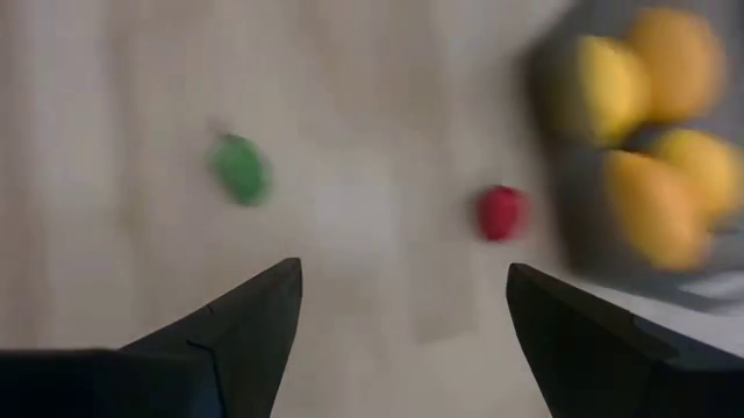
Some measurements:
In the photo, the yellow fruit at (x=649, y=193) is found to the right of the gripper.
